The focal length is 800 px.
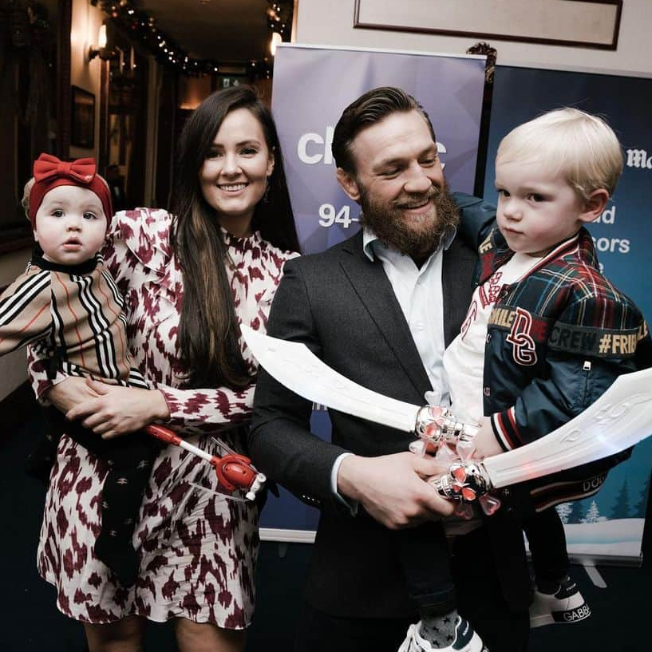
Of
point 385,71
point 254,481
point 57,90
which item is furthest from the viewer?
point 57,90

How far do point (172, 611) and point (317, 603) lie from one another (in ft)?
1.13

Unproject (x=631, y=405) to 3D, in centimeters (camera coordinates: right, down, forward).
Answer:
(42, 11, 112)

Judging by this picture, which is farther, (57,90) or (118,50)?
(118,50)

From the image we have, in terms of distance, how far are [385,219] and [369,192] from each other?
60 millimetres

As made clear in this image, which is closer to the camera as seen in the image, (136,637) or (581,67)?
(136,637)

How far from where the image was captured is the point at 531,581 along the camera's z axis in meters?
1.60

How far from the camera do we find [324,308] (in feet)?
4.58

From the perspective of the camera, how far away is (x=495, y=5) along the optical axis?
3447 millimetres

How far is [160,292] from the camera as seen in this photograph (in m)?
1.61

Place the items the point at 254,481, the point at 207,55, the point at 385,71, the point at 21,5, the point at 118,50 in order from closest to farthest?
the point at 254,481 → the point at 385,71 → the point at 21,5 → the point at 118,50 → the point at 207,55

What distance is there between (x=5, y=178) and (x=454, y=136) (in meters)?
3.04

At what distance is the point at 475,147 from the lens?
3040mm

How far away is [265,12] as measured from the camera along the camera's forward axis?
7.93 m

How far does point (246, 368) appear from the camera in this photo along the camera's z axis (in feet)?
5.33

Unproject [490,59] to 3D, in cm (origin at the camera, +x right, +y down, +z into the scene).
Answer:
(68, -110, 334)

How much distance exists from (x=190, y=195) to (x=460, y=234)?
0.55 meters

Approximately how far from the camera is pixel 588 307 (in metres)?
1.16

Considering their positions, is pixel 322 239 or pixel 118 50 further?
pixel 118 50

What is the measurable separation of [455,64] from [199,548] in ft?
6.87

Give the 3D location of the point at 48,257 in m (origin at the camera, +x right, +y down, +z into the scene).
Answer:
(-0.53, -0.13, 1.49)

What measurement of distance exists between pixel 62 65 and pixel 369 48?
3.30 metres

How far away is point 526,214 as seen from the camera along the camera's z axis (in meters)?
1.28
